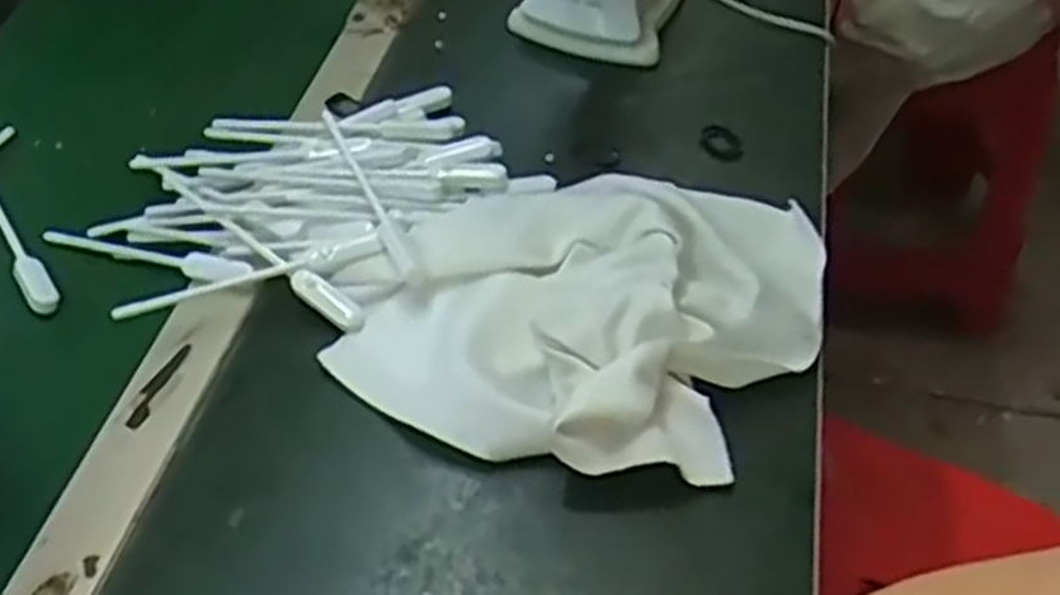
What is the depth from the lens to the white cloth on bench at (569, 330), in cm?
51.4
